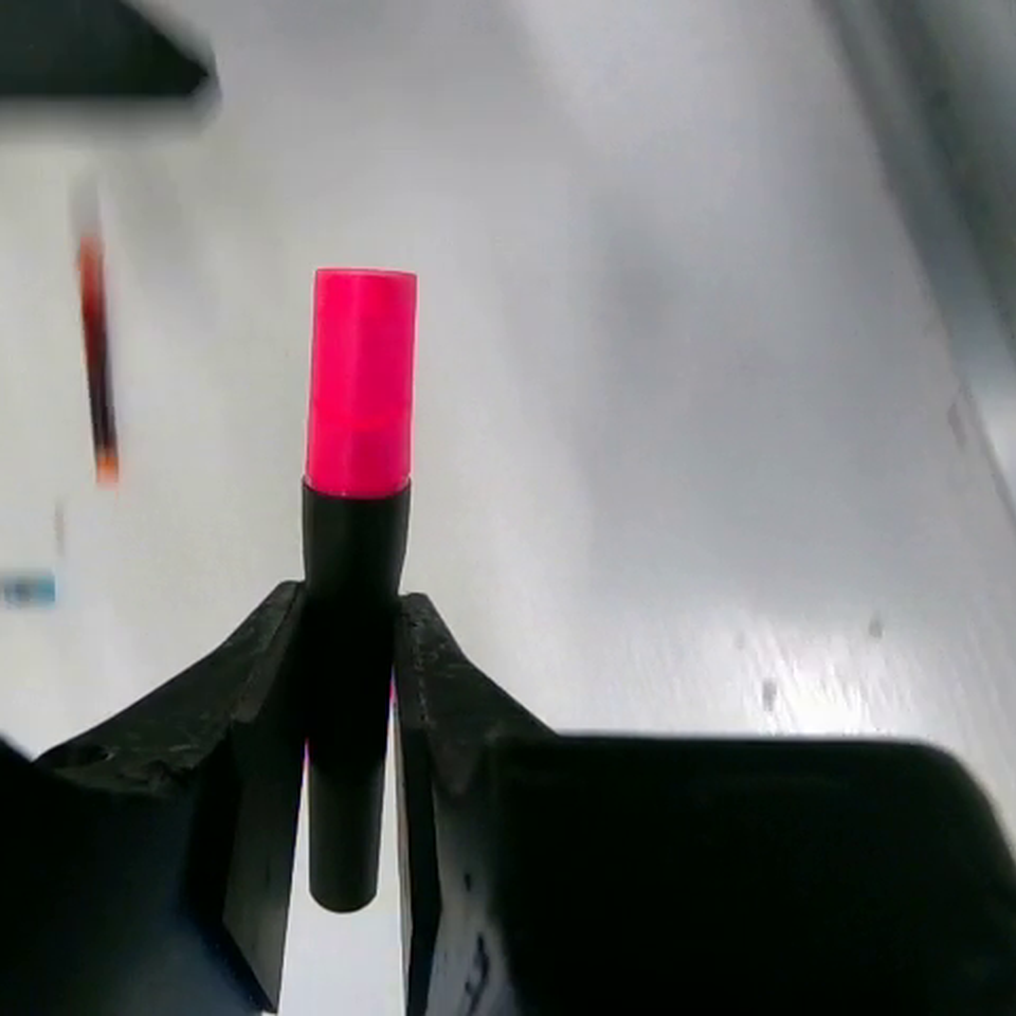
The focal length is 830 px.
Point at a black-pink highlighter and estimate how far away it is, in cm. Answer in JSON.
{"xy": [360, 382], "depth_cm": 11.8}
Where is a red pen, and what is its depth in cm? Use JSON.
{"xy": [96, 360], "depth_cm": 40.2}
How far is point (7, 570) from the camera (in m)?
0.45
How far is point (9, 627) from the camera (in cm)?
45.8
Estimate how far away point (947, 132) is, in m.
0.24
